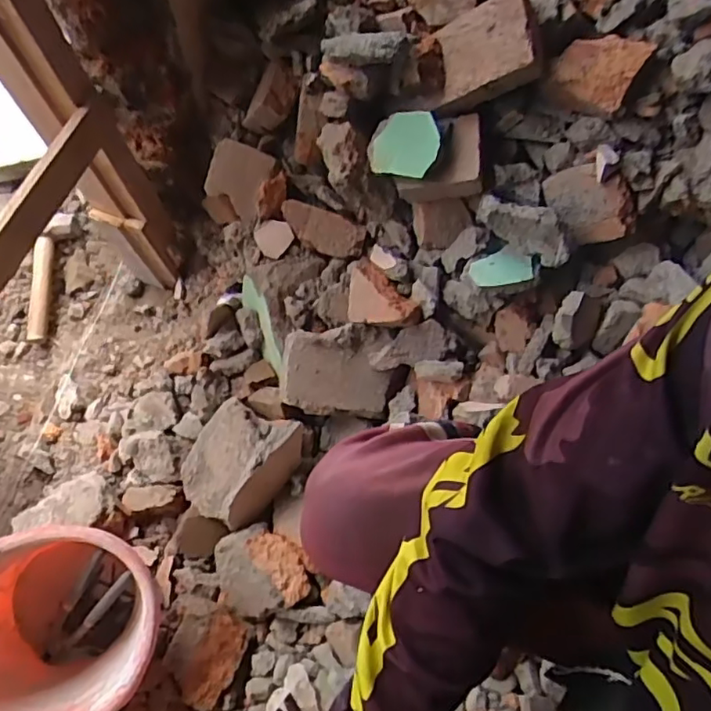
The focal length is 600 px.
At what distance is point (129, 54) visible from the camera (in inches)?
34.08

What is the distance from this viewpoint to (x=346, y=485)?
0.472 metres

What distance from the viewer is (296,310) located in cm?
92.1

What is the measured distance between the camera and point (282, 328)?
3.058 feet

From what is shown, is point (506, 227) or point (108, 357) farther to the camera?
point (108, 357)

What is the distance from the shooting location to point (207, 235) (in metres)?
1.086

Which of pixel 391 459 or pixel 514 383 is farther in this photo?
pixel 514 383

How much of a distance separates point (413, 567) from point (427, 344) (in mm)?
504

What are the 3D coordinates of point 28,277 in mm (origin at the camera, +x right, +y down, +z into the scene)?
(-638, -152, 1163)

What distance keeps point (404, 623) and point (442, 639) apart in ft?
0.088

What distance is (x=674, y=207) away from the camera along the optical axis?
823 millimetres

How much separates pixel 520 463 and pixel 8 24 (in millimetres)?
718

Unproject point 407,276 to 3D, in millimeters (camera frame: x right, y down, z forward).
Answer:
(78, -118, 895)

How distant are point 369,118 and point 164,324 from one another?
54.4 centimetres

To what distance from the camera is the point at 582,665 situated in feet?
1.615

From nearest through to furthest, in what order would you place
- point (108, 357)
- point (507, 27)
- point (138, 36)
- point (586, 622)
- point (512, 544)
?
point (512, 544) < point (586, 622) < point (507, 27) < point (138, 36) < point (108, 357)

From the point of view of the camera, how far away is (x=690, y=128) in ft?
2.636

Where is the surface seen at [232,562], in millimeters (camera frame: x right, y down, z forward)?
(-171, 287, 826)

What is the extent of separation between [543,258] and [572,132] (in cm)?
17.9

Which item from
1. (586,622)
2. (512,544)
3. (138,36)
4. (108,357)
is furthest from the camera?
(108,357)

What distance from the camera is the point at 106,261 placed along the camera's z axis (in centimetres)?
117.9

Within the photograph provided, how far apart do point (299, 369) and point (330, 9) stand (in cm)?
54.3
